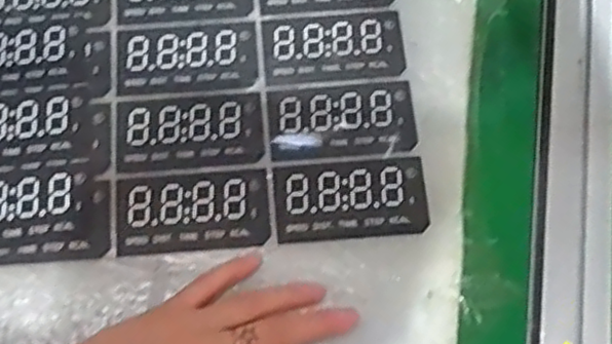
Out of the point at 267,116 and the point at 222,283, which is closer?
the point at 222,283

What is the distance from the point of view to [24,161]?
41.7 cm

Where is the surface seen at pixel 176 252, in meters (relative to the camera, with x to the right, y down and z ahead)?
(-0.077, 0.048, 0.403)

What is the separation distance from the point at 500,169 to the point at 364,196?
90 mm

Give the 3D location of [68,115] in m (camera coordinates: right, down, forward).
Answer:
(-0.151, -0.036, 0.431)

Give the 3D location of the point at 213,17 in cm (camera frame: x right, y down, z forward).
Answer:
(-6.2, -10.3, 46.1)

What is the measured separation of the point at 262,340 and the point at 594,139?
250 mm

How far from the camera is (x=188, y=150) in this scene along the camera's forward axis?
424 mm

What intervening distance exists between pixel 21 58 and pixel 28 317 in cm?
17.0

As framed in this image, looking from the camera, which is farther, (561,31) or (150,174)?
(561,31)

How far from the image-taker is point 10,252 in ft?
1.302

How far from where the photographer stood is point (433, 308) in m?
0.394

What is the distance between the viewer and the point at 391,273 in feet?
1.316

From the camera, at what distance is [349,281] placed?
0.399 meters

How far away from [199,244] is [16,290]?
0.108 metres

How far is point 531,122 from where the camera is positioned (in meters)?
0.447

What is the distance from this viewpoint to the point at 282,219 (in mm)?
409

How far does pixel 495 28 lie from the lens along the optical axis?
46.9 centimetres

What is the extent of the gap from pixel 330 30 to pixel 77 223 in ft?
0.668

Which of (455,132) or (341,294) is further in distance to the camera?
(455,132)

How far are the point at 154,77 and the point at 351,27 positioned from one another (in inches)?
5.26
